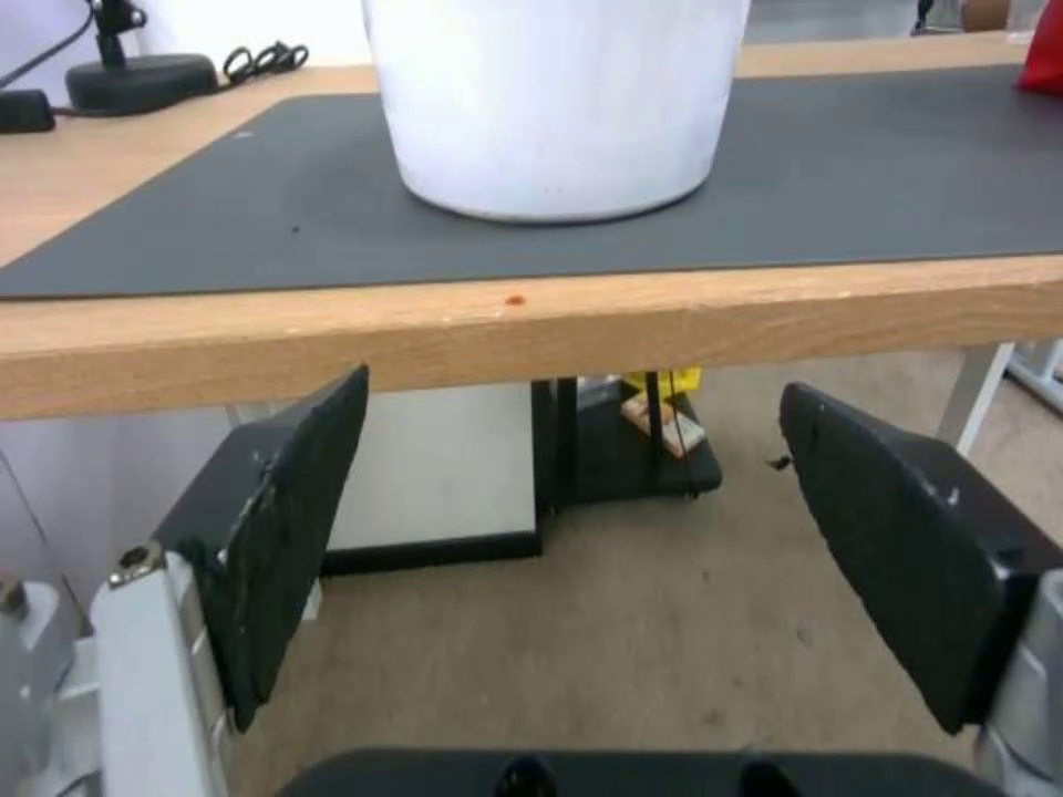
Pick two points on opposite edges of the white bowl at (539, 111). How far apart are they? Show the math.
Real size ≈ 17.3 cm
Endpoints: (385, 111), (724, 111)
Size in pixels = 724 - 385 = 339 px
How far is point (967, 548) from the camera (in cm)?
7.8
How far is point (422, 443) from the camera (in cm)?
105.4
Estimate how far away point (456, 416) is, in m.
1.04
